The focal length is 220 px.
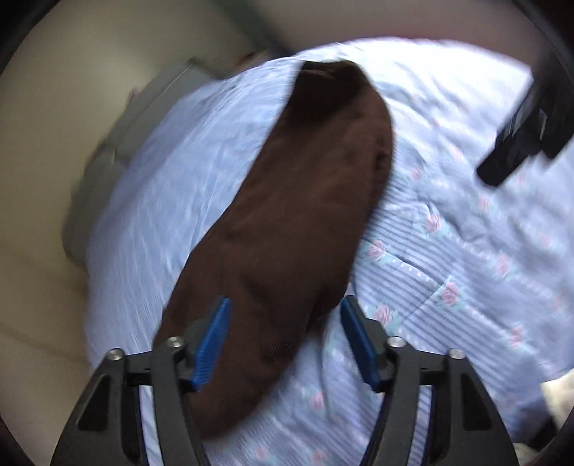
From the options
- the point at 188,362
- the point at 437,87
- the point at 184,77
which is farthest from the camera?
the point at 184,77

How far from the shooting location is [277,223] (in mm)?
209

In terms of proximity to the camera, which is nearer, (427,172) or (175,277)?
(427,172)

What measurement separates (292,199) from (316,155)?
0.219ft

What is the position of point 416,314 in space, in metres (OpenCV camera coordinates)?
(0.105, 0.057, 0.147)

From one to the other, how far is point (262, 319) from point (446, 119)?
1.012 ft

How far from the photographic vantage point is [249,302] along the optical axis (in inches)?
7.26

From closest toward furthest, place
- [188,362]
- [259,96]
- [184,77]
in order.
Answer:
[188,362] → [259,96] → [184,77]

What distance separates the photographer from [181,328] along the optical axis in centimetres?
21.3

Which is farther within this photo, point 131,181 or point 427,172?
point 131,181

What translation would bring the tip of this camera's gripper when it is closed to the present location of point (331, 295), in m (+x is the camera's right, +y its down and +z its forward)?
(0.039, 0.007, 0.042)

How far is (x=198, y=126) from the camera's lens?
661 millimetres

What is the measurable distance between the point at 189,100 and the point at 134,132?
0.494 meters

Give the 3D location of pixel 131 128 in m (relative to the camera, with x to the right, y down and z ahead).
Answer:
(-1.073, -0.806, 1.117)

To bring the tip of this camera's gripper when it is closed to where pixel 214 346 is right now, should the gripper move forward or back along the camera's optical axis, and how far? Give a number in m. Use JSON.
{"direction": "back", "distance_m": 0.047}

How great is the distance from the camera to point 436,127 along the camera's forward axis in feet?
0.627

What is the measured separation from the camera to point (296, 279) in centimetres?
17.0

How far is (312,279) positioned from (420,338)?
0.333 ft

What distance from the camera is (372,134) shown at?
0.206 m

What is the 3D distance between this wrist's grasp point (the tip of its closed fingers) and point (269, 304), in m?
0.048

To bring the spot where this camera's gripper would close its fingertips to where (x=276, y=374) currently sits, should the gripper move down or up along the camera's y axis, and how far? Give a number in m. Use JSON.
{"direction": "down", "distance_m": 0.078}

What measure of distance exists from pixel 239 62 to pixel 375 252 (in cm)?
211.6

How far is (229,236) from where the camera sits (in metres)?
0.238

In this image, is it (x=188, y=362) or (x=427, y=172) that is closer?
(x=188, y=362)

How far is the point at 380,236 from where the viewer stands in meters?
0.190

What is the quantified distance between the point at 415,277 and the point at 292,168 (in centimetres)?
17.5

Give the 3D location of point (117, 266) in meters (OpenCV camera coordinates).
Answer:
(-0.505, 0.071, 0.530)
